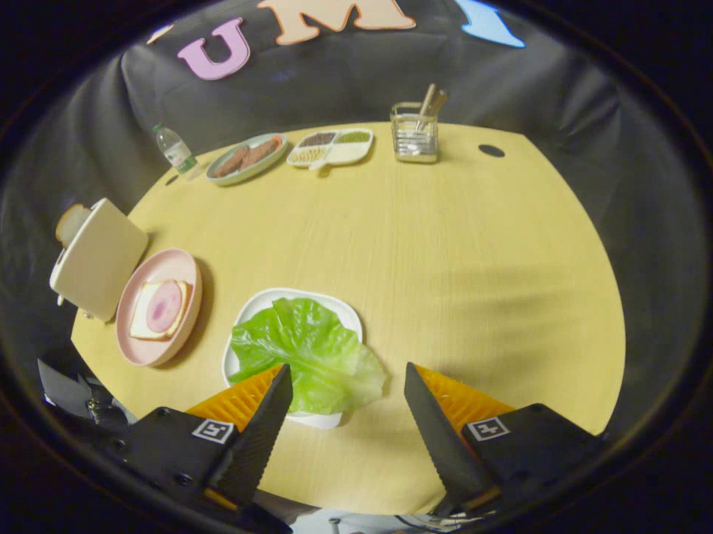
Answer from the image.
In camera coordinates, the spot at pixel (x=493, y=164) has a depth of 0.36 metres.
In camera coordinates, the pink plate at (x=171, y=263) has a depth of 0.31 metres.
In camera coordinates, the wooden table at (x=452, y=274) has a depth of 0.24 metres.
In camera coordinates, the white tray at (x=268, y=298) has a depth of 0.26 metres.
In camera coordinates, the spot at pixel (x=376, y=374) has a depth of 0.19 metres.
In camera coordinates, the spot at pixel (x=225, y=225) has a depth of 0.36 metres.
